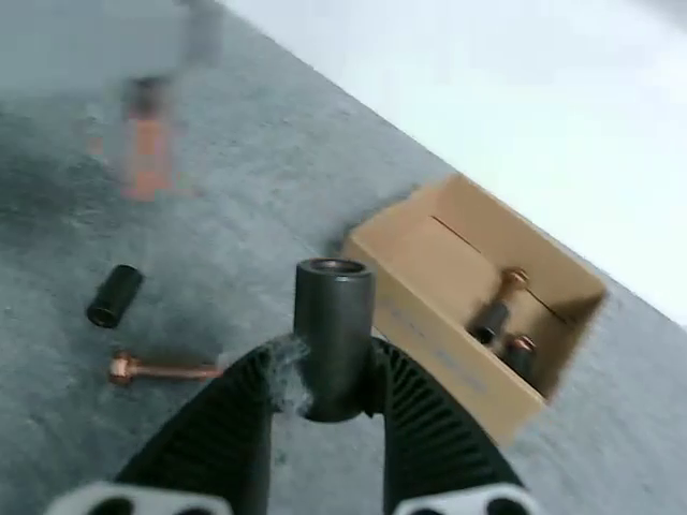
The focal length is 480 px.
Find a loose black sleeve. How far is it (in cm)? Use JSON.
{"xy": [114, 295], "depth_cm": 27.1}
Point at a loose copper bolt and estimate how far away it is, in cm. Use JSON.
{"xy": [162, 371], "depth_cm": 25.6}
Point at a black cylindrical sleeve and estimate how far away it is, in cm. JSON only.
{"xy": [335, 334], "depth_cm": 10.4}
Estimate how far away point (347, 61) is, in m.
0.55
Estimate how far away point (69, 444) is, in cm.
22.1
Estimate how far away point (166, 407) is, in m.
0.25
